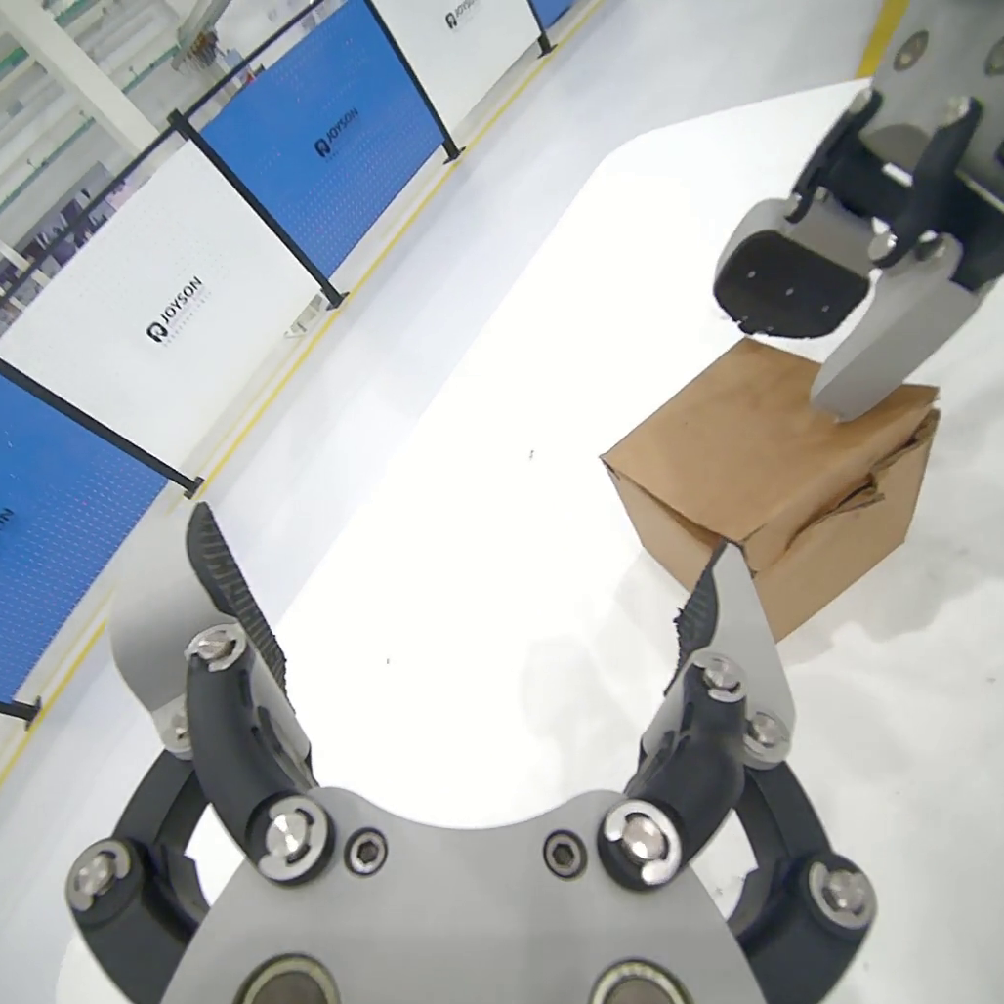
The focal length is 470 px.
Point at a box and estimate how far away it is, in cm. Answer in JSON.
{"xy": [738, 460], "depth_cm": 16.2}
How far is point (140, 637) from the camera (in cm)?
7.3
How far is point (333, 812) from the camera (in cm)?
6.1
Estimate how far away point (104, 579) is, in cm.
235.8
